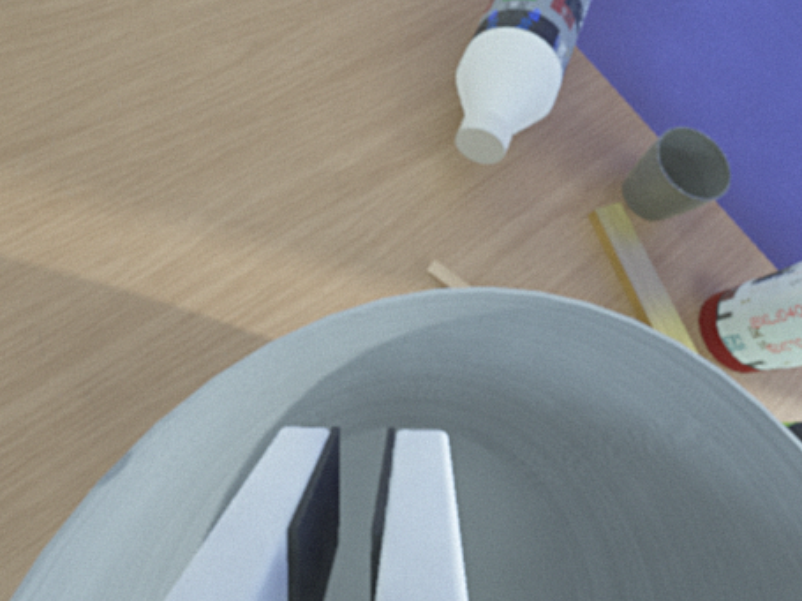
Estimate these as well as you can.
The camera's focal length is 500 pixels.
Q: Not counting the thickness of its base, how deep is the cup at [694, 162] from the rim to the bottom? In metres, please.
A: roughly 0.041 m
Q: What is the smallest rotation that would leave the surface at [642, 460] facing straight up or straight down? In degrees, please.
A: roughly 78°
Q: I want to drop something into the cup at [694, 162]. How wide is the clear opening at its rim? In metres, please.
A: roughly 0.049 m
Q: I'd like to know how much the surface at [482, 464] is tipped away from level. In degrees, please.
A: roughly 0°
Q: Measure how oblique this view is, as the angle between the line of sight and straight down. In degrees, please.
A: roughly 19°
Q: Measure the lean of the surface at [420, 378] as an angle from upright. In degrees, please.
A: roughly 20°
